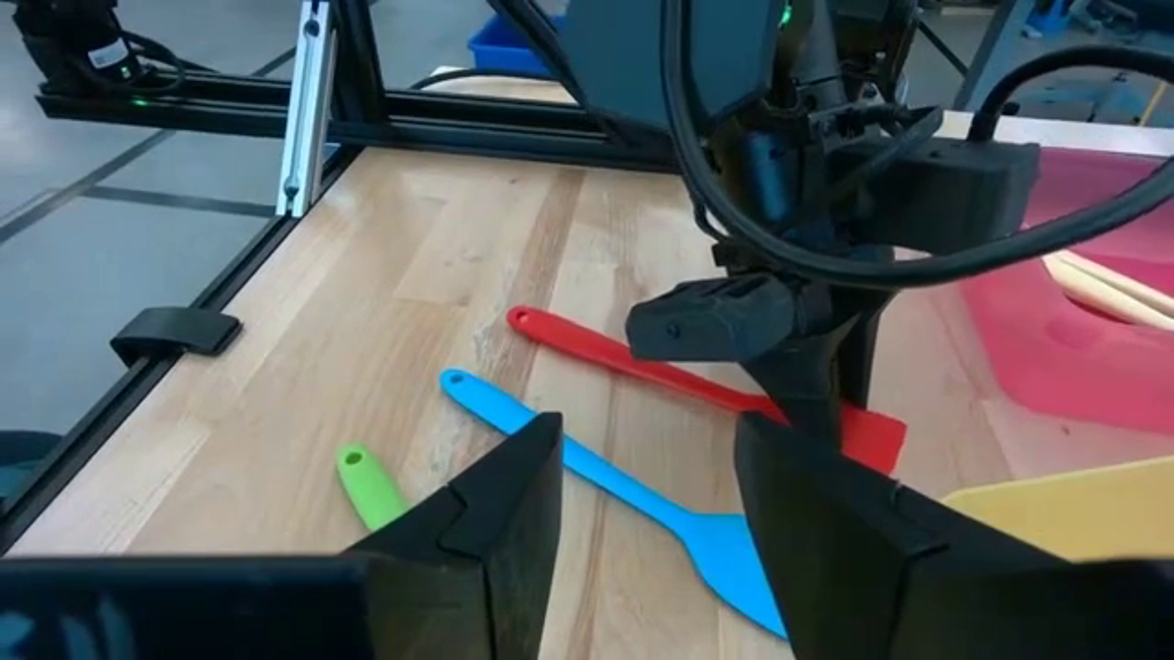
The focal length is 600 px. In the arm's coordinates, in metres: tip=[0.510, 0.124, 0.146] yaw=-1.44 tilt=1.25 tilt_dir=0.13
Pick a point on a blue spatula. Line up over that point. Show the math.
Blue spatula: pixel (710, 532)
Where the gripper would land: below the picture
Error right in the picture ≈ 0.041 m
Error up in the picture ≈ 0.065 m
Picture right, in the arm's axes = (cos(yaw), sin(yaw)) = (cos(-1.44), sin(-1.44)) = (0.130, -0.991)
Picture up, in the arm's axes = (-sin(yaw), cos(yaw)) = (0.991, 0.130)
Move = error right · picture right + error up · picture up = 0.041 · (0.130, -0.991) + 0.065 · (0.991, 0.130) = (0.070, -0.032) m
Target = tip + move = (0.510, 0.124) + (0.070, -0.032) = (0.580, 0.092) m
Length of the move = √(0.070² + (-0.032)²) = 0.077 m
Lined up already (within 0.02 m)? 0.077 ≥ 0.02, so no
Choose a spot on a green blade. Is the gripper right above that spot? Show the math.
Green blade: pixel (373, 492)
Where the gripper would land: below the picture
Error right in the picture ≈ -0.100 m
Error up in the picture ≈ 0.078 m
Picture right, in the arm's axes = (cos(yaw), sin(yaw)) = (cos(-1.44), sin(-1.44)) = (0.130, -0.991)
Picture up, in the arm's axes = (-sin(yaw), cos(yaw)) = (0.991, 0.130)
Move = error right · picture right + error up · picture up = -0.100 · (0.130, -0.991) + 0.078 · (0.991, 0.130) = (0.064, 0.109) m
Target = tip + move = (0.510, 0.124) + (0.064, 0.109) = (0.574, 0.233) m
Length of the move = √(0.064² + 0.109²) = 0.126 m
Lined up (within 0.02 m)? 0.126 ≥ 0.02, so no
